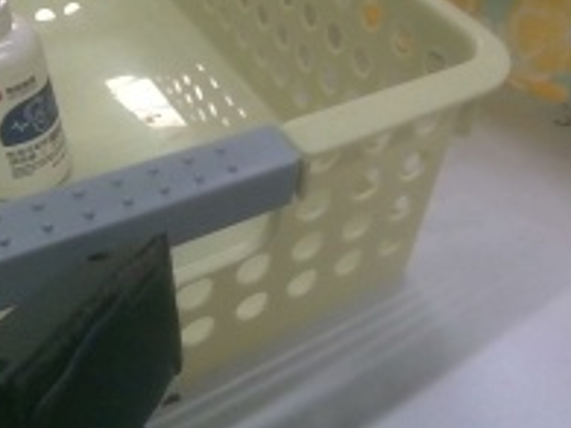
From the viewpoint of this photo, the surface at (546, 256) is 8.4 in away.
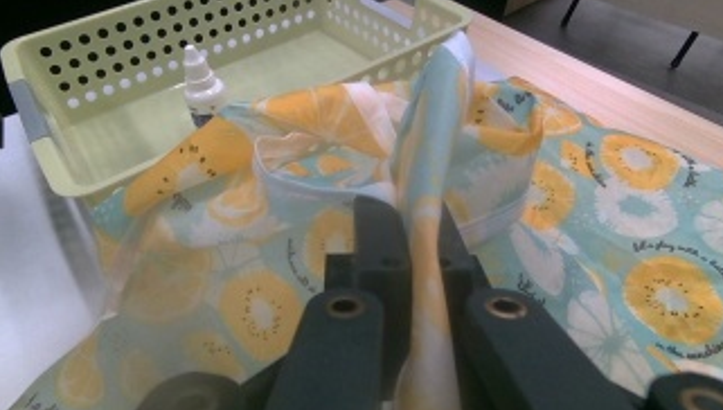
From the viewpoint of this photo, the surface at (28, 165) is 15.2 in away.
